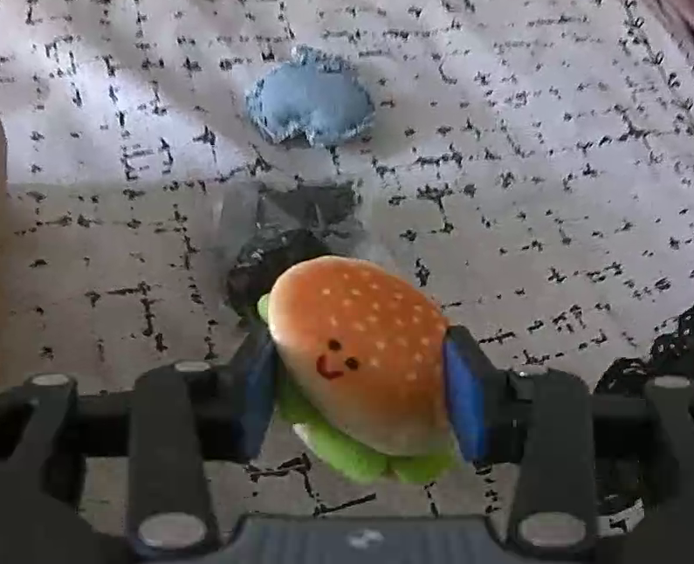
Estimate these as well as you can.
[request] Does the spot at pixel (x=336, y=497) fall at a range of less than 0.1m from the camera? (Y/N)
[reply] N
[request] Does the spot at pixel (x=319, y=416) fall at a range of less than 0.069m from the camera? (Y/N)
[reply] N
[request] Does the spot at pixel (x=379, y=367) fall at a range of less than 0.29m from the camera? (Y/N)
[reply] Y
[request] Does the spot at pixel (x=599, y=306) fall at a range of less than 0.61m from the camera? (Y/N)
[reply] Y
[request] Does the spot at pixel (x=539, y=10) fall at a range of less than 0.55m from the camera? (Y/N)
[reply] Y
[request] Does the spot at pixel (x=5, y=219) fall at a range of less than 0.14m from the camera? (Y/N)
[reply] N
[request] From where this photo was taken, how far away is the spot at pixel (x=102, y=384), in m?
[reply] Its depth is about 0.230m.
[request] How far are the spot at pixel (x=379, y=367) and the spot at pixel (x=539, y=10) from each other, in m?
[reply] About 0.365m, straight-line.
